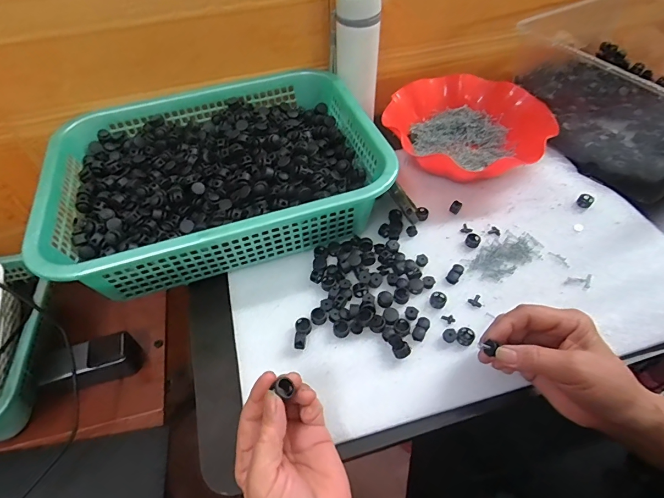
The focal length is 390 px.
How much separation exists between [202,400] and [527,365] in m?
0.300

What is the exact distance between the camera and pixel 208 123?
57.6cm

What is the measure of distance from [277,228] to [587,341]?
301 millimetres

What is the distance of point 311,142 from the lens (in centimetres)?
52.6

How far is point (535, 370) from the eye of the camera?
0.319 m

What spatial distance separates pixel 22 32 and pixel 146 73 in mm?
137

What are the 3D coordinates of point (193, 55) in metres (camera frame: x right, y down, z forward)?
(-0.194, -0.271, 0.549)

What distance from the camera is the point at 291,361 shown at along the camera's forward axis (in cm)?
39.5

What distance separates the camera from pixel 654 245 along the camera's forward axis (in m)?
0.461

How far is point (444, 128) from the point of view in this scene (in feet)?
2.022

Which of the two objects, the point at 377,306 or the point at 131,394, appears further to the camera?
the point at 131,394

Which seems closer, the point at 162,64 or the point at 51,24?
the point at 51,24

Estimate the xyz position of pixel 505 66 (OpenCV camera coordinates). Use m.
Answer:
(0.317, -0.332, 0.714)

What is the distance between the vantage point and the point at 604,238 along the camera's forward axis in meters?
0.476

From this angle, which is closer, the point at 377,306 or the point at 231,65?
the point at 377,306

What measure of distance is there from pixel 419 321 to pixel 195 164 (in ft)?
1.151

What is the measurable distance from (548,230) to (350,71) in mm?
353

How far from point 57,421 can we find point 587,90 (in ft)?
3.281

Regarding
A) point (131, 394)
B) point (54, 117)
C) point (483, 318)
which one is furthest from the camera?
point (131, 394)

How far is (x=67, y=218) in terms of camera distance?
441 mm

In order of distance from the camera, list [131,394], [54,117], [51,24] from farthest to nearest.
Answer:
[131,394] > [54,117] > [51,24]

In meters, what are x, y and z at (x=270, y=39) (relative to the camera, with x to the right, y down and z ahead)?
(-0.086, -0.295, 0.551)

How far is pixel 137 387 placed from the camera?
0.604m
